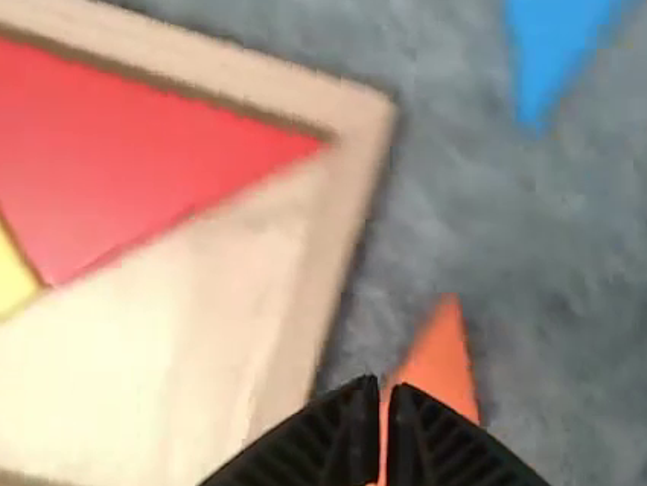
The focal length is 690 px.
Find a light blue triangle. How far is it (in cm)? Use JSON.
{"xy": [560, 9], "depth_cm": 16.3}
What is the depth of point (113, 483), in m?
0.17
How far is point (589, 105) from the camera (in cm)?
17.0
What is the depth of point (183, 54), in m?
0.15
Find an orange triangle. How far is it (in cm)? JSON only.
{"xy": [436, 367], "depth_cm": 16.8}
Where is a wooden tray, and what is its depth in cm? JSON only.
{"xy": [90, 406], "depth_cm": 16.8}
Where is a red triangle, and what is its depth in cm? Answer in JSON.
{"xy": [90, 159], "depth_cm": 15.7}
